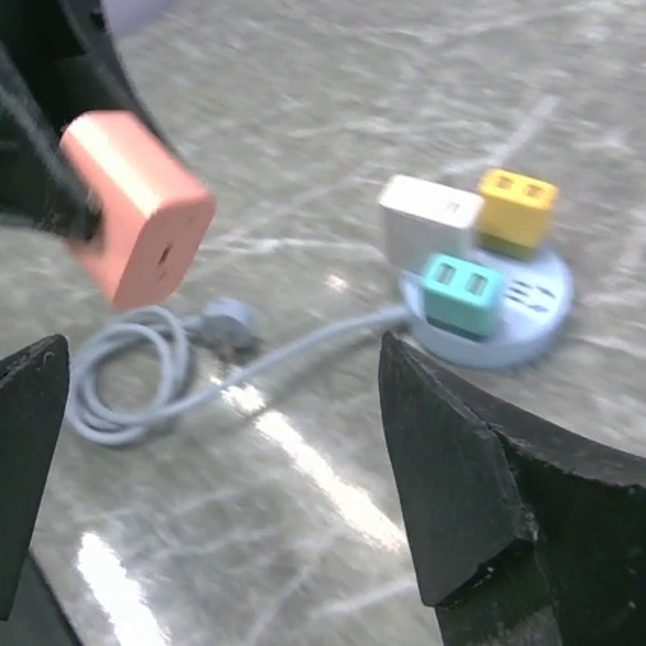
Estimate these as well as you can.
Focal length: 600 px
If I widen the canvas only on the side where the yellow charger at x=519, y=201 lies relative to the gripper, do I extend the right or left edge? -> right
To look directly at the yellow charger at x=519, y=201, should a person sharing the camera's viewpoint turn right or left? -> right
